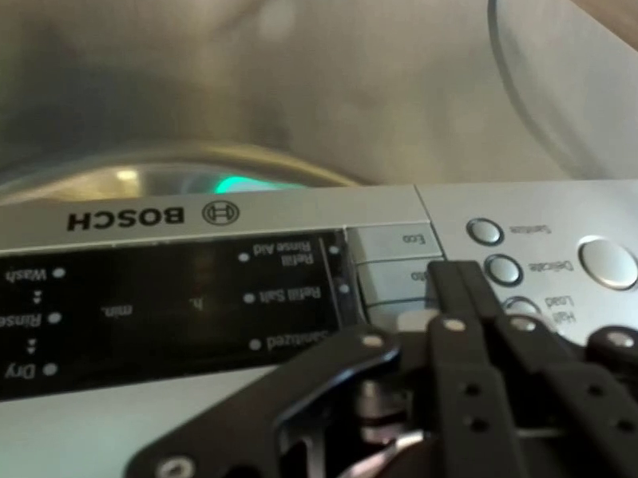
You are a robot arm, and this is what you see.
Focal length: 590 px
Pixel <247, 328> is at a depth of 6.5in.
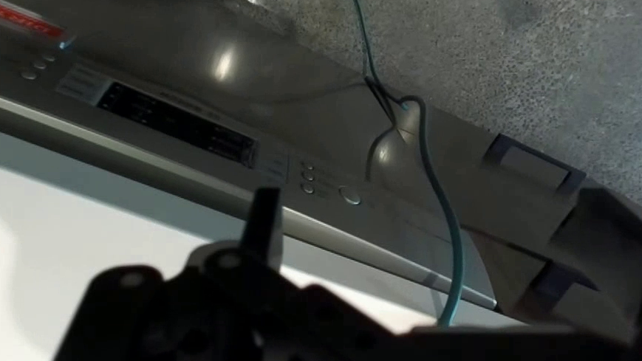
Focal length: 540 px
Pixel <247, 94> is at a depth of 25.0in.
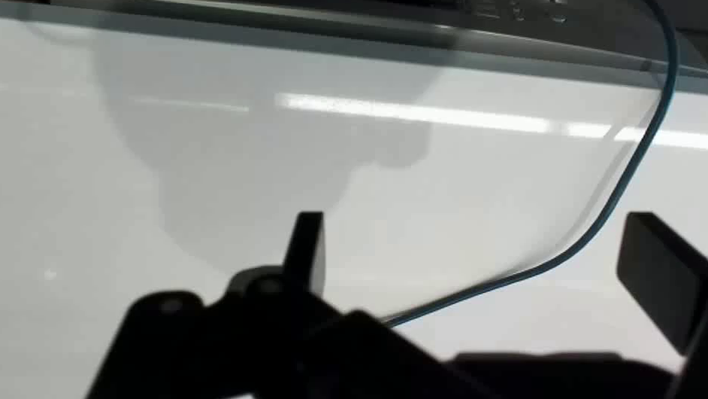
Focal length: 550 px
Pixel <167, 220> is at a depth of 21.0in.
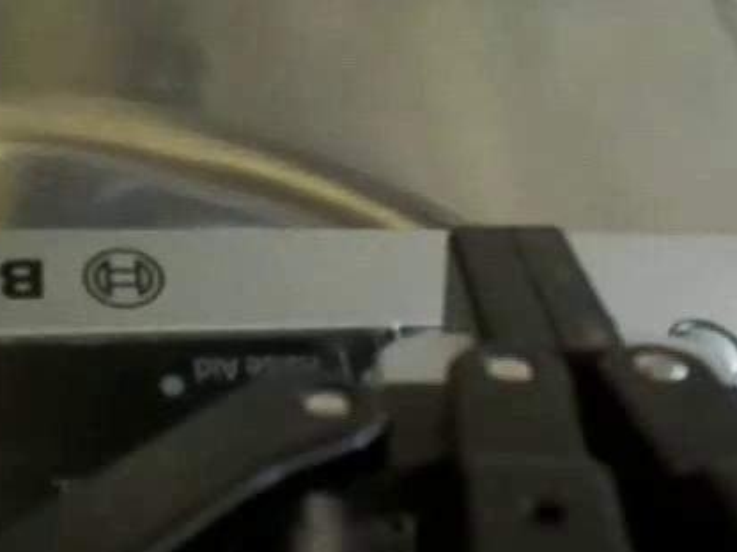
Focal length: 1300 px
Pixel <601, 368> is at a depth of 5.2in.
